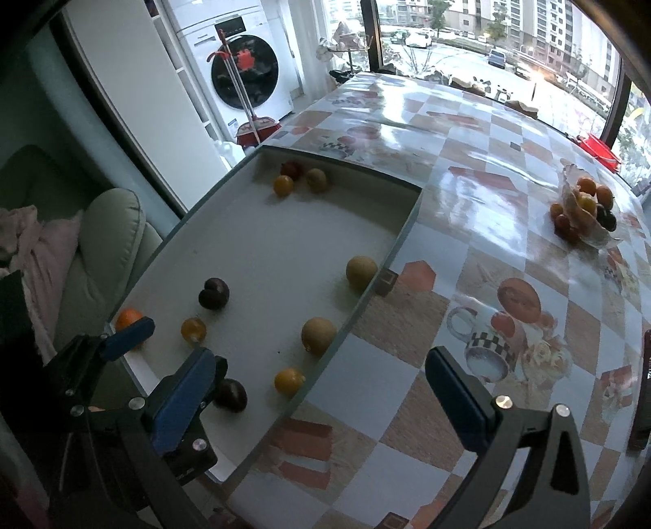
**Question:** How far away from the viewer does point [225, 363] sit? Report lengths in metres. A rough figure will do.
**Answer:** The distance between the lens and point [225, 363] is 0.16 m.

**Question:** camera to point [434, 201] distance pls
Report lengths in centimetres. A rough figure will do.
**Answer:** The distance from the camera to point [434, 201] is 24 cm.

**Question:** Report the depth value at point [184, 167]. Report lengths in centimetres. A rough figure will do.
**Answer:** The distance between the lens and point [184, 167] is 81 cm.

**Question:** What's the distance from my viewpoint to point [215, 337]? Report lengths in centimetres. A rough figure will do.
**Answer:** Point [215, 337] sits 21 cm from the camera.

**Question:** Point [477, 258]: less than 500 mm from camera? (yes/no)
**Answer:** yes

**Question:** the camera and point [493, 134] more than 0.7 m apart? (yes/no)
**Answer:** no

